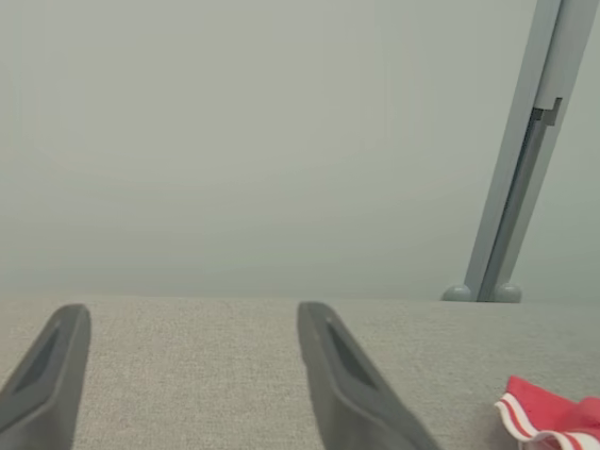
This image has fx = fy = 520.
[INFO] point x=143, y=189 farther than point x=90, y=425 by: 0.393 m
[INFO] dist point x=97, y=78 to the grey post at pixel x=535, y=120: 0.556 m
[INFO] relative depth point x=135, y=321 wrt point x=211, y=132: -0.268 m
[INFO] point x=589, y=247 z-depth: 0.812 m
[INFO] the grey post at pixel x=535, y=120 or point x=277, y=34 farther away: the grey post at pixel x=535, y=120
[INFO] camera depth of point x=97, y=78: 0.613 m
